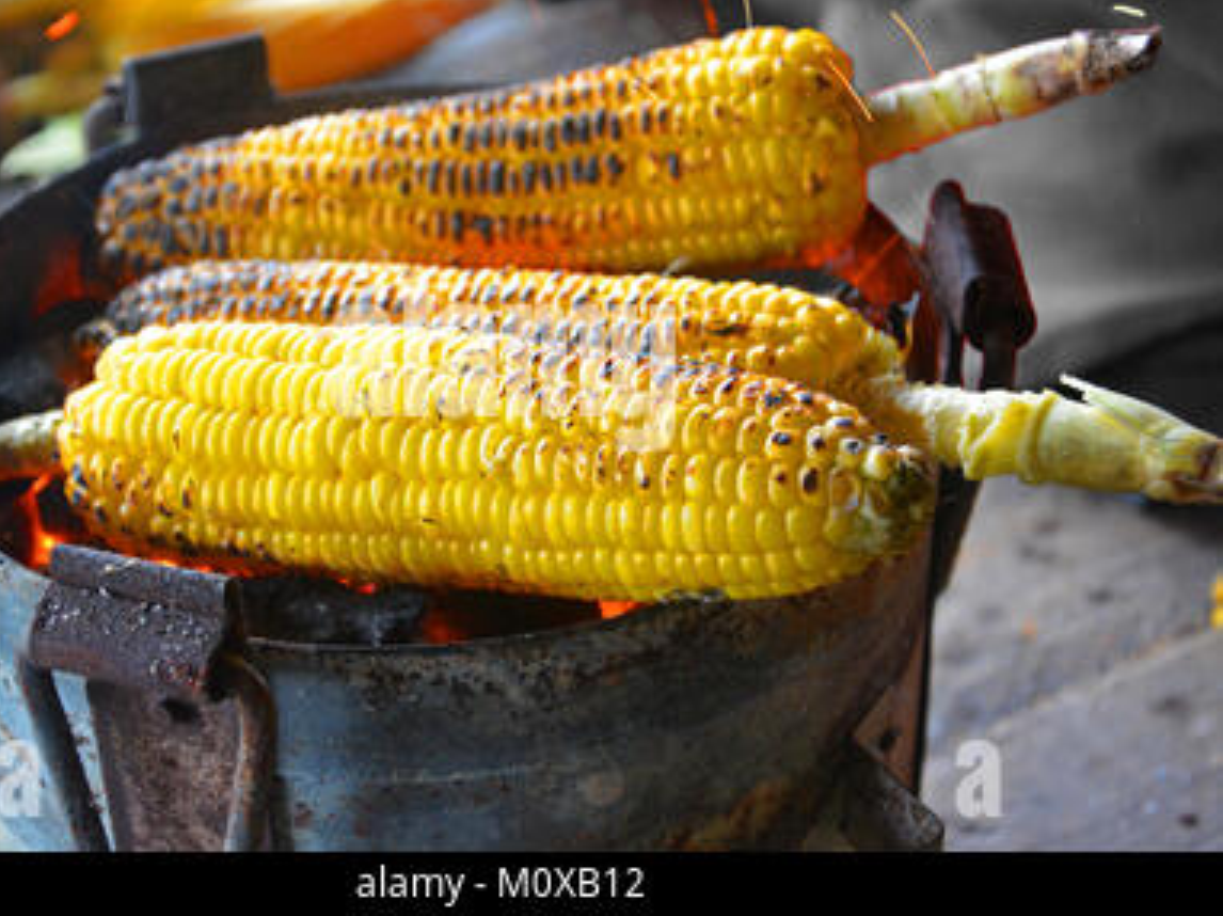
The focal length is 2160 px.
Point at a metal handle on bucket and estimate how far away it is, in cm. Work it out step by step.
Location: (155, 667)
Opposite edges: (65, 546), (251, 850)
Apparent size = √((251 - 65)² + (850 - 546)²) = 356 px
True size ≈ 7.1 cm
Distance from the camera = focal length × true size / apparent size = 2160 × 7.1 / 356 = 43.1 cm
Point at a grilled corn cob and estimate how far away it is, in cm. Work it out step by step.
Location: (590, 164)
Opposite edges: (100, 222), (1147, 59)
Apparent size = √((1147 - 100)² + (222 - 59)²) = 1060 px
True size ≈ 26.8 cm
Distance from the camera = focal length × true size / apparent size = 2160 × 26.8 / 1060 = 54.6 cm
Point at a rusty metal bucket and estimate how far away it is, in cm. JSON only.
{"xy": [408, 706], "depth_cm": 43.8}
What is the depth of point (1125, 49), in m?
0.485
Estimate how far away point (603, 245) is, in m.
0.551
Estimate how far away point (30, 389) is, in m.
0.547
